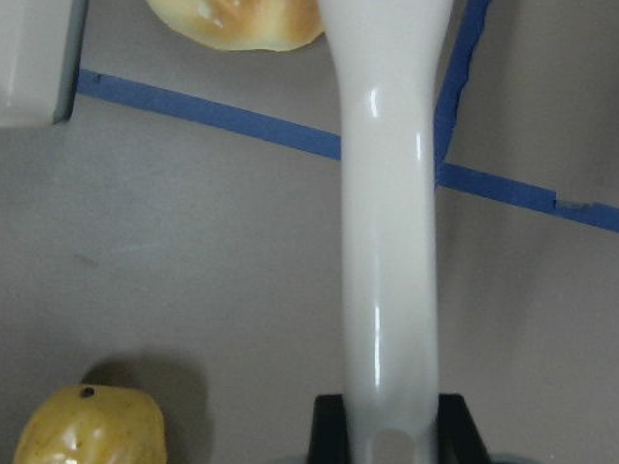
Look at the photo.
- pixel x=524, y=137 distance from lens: 23 cm.
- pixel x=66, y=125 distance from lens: 24 cm.
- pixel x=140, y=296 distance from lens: 25 cm.
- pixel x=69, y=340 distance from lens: 26 cm.
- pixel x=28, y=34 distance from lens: 23 cm.
